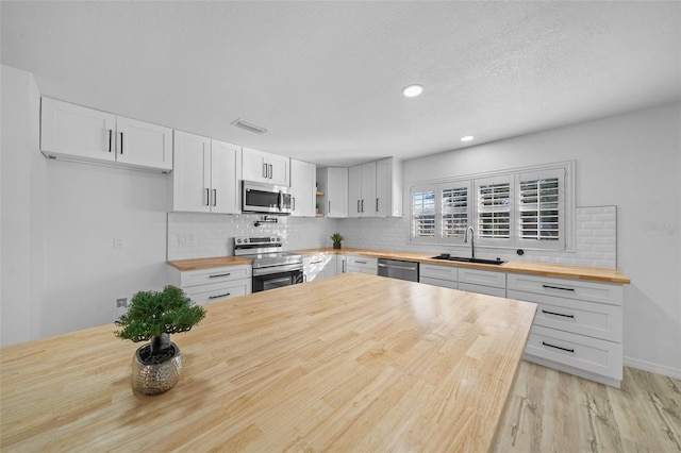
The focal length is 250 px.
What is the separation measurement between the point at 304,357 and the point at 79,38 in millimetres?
2177

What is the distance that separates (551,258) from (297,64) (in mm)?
3185

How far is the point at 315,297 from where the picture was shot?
144 centimetres

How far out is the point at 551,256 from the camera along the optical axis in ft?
9.20

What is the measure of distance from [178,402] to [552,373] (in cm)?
302

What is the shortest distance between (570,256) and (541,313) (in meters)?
0.80

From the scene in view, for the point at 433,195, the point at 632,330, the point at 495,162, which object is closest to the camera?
the point at 632,330

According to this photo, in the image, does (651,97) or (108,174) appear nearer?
(651,97)

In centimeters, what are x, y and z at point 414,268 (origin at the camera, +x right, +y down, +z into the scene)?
(94, 54, 324)

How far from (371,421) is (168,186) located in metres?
3.35

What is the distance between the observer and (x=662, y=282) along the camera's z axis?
2.26 m

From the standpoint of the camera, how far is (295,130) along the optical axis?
2.81m

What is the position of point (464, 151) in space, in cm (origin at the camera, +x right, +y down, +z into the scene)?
(170, -103, 348)

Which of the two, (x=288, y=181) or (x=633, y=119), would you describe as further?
(x=288, y=181)

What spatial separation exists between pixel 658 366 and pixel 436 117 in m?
2.98

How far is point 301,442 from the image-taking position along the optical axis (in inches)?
18.8

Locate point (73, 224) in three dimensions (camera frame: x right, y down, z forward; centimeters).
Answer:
(-262, -2, 250)

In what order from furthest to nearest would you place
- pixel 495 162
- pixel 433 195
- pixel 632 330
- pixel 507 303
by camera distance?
pixel 433 195 > pixel 495 162 > pixel 632 330 > pixel 507 303

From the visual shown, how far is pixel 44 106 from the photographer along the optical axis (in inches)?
81.6

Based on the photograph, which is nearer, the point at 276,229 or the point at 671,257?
the point at 671,257

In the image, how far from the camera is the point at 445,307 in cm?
127

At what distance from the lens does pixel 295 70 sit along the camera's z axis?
1.77m

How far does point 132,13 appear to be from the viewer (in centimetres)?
132
